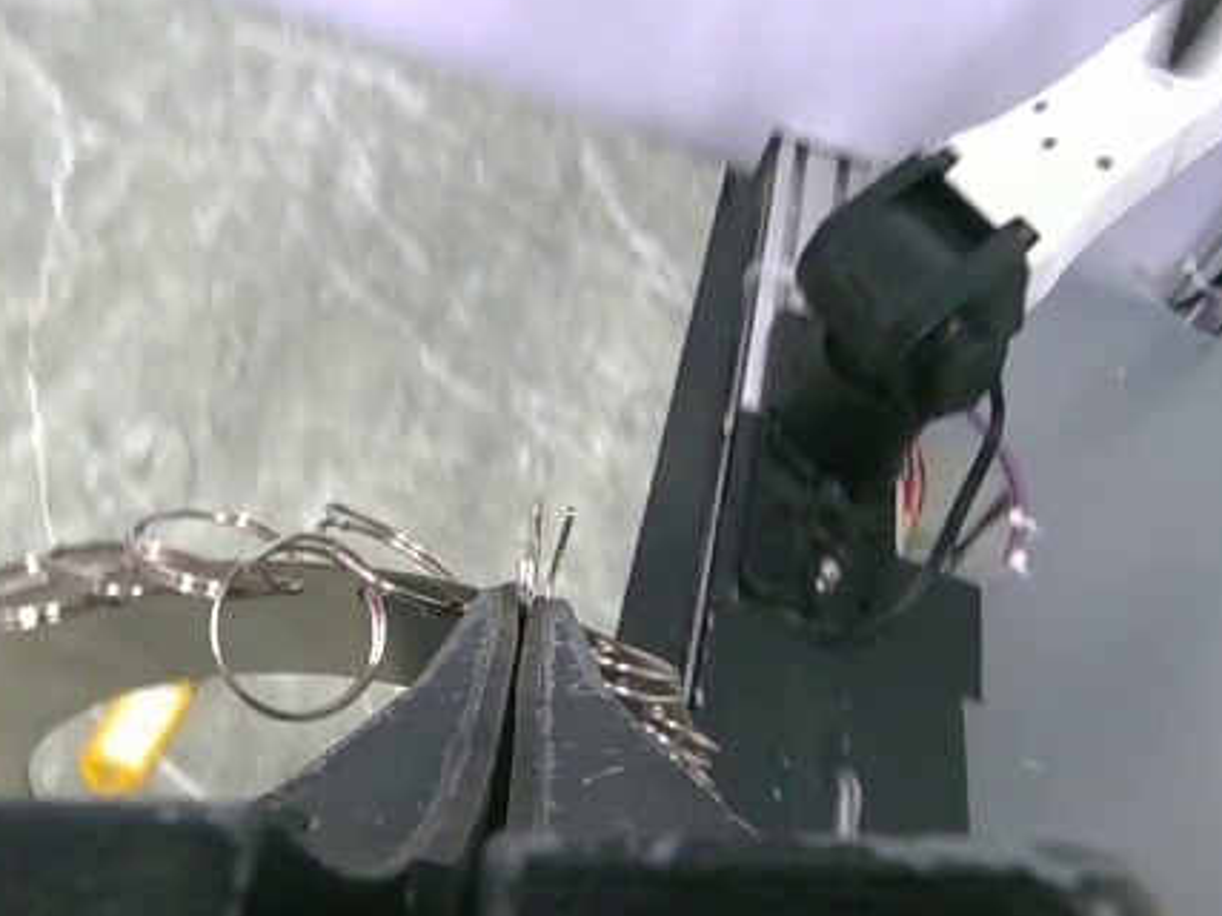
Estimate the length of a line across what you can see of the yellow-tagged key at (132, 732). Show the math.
Actual span ≈ 2.4 cm
Opposite edges: (105, 719), (167, 749)
Apparent span = √((167 - 105)² + (749 - 719)²) = 69 px
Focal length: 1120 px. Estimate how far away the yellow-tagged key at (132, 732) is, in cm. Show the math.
Distance from the camera = focal length · actual span / apparent span = 1120 · 2.4 / 69 = 39.0 cm
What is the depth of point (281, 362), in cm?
50.3
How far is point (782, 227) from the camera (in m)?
0.675
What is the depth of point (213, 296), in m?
0.519
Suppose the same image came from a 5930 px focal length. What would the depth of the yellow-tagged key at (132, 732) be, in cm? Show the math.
Distance from the camera = focal length · actual span / apparent span = 5930 · 2.4 / 69 = 206.3 cm
